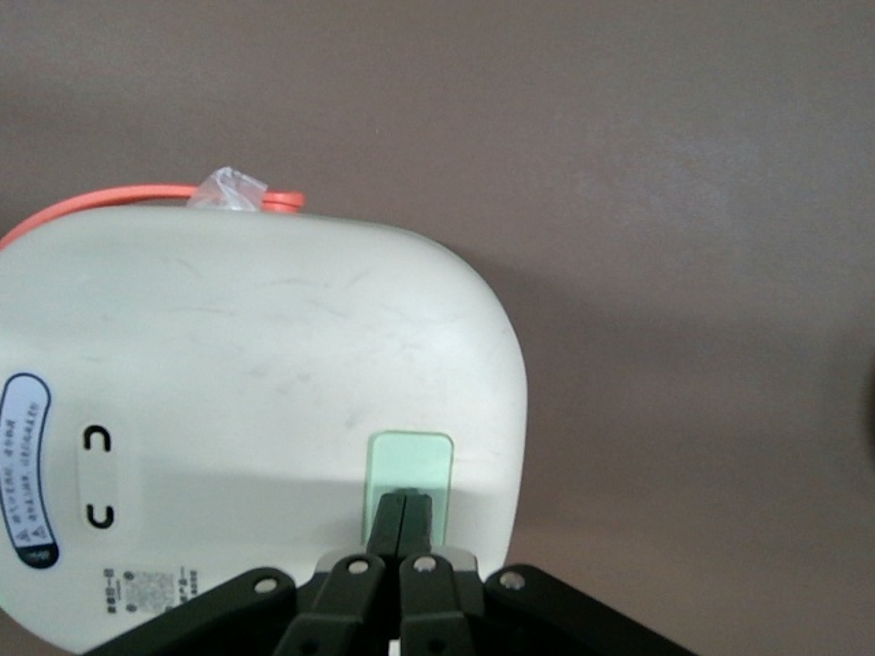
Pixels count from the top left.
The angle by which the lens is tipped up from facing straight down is 11°.
